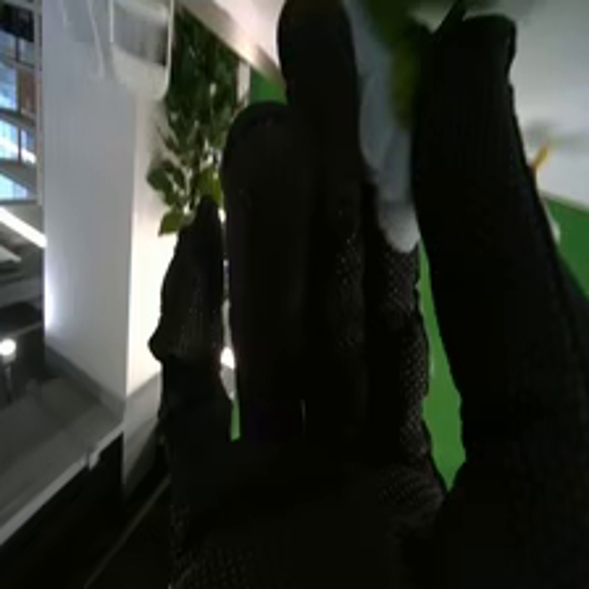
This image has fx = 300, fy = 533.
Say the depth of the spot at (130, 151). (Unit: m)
2.527 metres
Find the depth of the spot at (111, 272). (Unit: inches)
108.1 inches
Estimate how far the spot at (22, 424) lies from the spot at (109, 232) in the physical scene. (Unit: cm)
123.5 centimetres
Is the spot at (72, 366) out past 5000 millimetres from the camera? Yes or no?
no
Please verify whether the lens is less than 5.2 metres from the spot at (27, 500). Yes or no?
yes
